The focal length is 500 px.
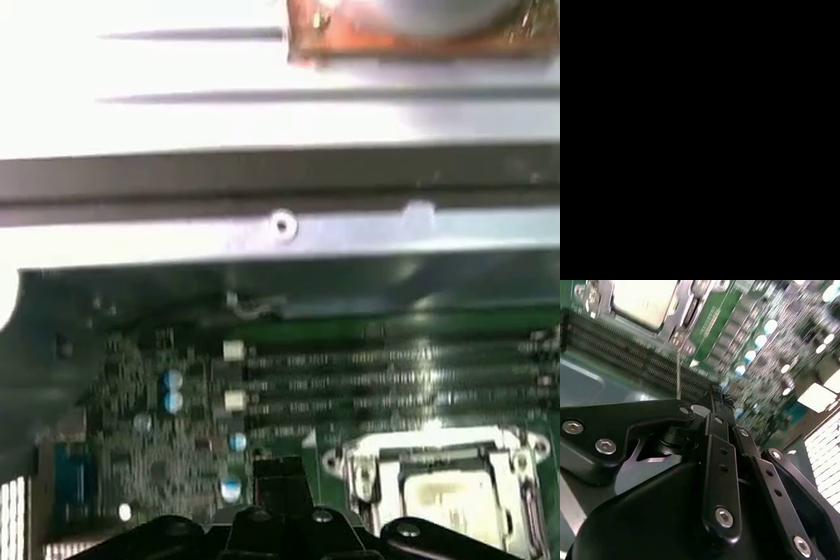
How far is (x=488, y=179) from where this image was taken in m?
0.085

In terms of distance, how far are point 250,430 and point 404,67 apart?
0.708 ft

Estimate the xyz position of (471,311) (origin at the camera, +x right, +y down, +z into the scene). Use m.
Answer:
(0.088, 0.015, 0.236)

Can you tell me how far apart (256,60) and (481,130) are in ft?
0.430

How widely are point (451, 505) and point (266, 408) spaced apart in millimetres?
87

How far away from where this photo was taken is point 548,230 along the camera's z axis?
0.086m

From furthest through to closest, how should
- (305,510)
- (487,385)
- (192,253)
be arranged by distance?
(487,385) → (305,510) → (192,253)

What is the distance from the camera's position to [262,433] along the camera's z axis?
0.216 meters

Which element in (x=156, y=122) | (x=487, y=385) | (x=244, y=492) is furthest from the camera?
(x=156, y=122)

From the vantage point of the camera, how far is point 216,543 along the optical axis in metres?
0.106

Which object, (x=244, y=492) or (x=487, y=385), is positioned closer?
(x=244, y=492)

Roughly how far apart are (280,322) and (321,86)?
0.455 feet

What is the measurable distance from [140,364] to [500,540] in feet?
0.557

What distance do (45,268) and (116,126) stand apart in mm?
205

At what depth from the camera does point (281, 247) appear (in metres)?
0.081

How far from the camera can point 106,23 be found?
27.2cm

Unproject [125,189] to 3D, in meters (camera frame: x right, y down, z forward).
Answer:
(-0.025, -0.015, 0.079)

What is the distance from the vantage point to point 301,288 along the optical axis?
0.630 ft

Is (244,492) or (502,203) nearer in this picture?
(502,203)

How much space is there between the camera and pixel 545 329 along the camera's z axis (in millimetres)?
235

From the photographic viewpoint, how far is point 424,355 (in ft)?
0.755

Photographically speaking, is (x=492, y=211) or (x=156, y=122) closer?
(x=492, y=211)

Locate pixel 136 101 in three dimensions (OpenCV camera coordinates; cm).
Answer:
(-7.7, -9.6, 26.6)
